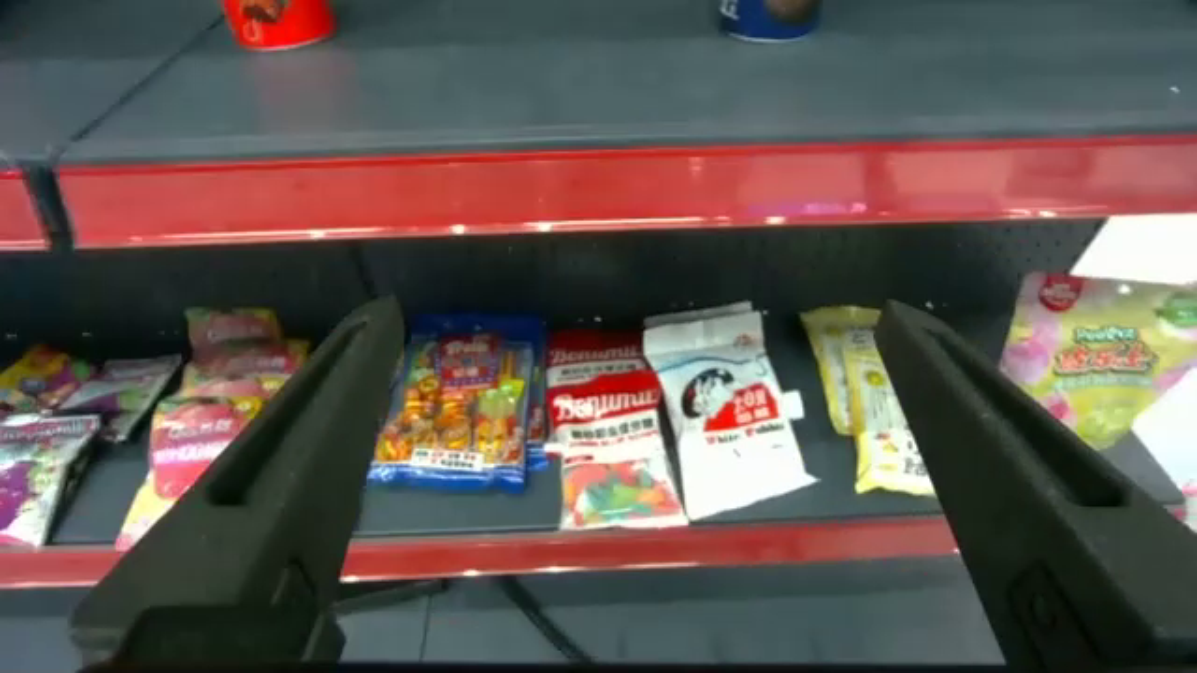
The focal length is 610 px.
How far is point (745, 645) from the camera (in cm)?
91.0
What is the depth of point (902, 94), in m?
0.331
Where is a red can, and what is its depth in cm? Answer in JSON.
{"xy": [259, 28], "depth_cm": 40.1}
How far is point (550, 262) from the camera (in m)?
0.727
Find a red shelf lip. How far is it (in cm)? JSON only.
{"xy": [1033, 178], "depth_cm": 30.8}
